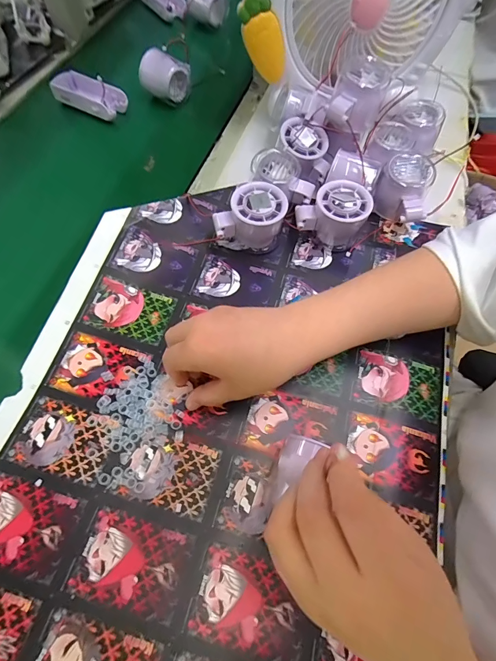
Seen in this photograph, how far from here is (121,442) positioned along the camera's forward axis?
29.8cm

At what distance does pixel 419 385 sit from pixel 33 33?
76.3 centimetres

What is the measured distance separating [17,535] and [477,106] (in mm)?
1193

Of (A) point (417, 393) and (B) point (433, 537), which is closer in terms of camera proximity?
(B) point (433, 537)

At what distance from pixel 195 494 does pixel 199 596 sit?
6.8cm

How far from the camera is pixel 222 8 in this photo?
60.2 cm

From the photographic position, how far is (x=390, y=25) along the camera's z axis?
1.342 ft

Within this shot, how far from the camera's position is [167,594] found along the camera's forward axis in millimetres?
252

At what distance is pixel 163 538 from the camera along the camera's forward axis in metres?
0.27

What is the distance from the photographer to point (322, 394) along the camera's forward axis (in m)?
0.33

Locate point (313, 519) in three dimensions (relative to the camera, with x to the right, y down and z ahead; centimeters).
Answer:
(3.3, 9.6, 17.5)

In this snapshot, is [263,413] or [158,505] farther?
[263,413]

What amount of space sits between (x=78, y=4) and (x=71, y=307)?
554mm

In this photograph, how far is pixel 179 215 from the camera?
404 mm

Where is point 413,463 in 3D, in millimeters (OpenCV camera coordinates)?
(144, 116, 301)

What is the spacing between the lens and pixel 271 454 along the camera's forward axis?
0.30 metres

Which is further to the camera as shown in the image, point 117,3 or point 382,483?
point 117,3

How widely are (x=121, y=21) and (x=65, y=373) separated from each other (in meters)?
0.70

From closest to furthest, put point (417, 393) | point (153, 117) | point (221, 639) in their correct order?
point (221, 639) → point (417, 393) → point (153, 117)

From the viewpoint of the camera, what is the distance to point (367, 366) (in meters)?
0.34

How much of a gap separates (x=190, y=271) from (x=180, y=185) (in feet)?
1.07

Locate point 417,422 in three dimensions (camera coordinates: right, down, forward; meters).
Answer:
(0.155, 0.084, 0.317)

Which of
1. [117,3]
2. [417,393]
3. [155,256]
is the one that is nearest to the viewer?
[417,393]
